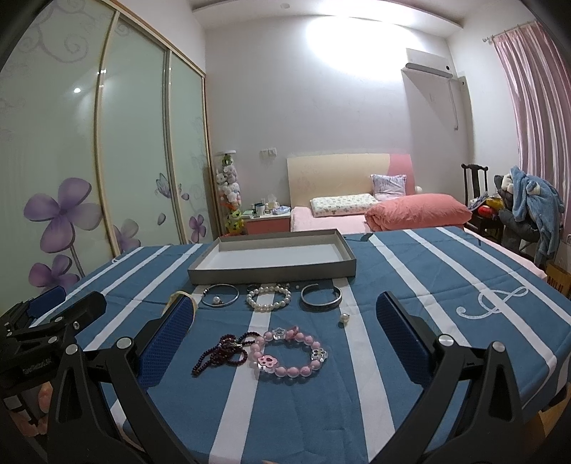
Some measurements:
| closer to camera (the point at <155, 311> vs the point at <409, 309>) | The point at <409, 309>. |
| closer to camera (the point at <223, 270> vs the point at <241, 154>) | The point at <223, 270>. |
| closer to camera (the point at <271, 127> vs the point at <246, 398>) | The point at <246, 398>. |
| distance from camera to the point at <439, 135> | 212.3 cm. |
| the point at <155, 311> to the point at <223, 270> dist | 15.2 cm. |
